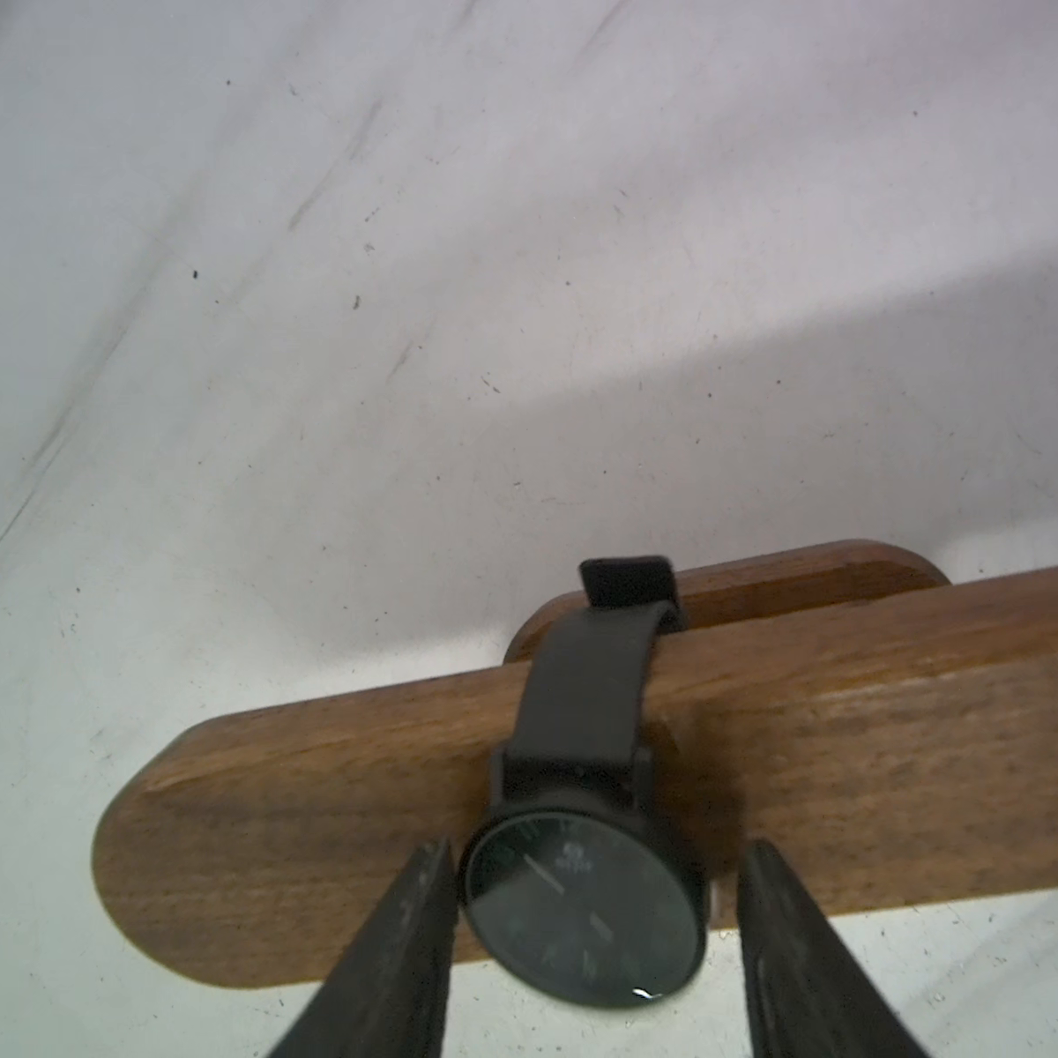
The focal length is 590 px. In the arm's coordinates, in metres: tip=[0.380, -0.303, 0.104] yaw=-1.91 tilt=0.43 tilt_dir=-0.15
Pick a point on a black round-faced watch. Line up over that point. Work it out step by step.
Black round-faced watch: at (581, 872)
Spot straight below the gripper: (585, 867)
Error right in the picture ≈ 0.001 m
Error up in the picture ≈ 0.003 m
Picture right, in the arm's axes = (cos(yaw), sin(yaw)) = (cos(-1.91), sin(-1.91)) = (-0.333, -0.943)
Picture up, in the arm's axes = (-sin(yaw), cos(yaw)) = (0.943, -0.333)
Move = error right × picture right + error up × picture up = 0.001 × (-0.333, -0.943) + 0.003 × (0.943, -0.333) = (0.002, -0.002) m
New position = tip + move = (0.380, -0.303) + (0.002, -0.002) = (0.382, -0.305) m
Distance to move = √(0.002² + (-0.002)²) = 0.003 m
Lined up to begin with (within 0.02 m)? 0.003 < 0.02, so yes
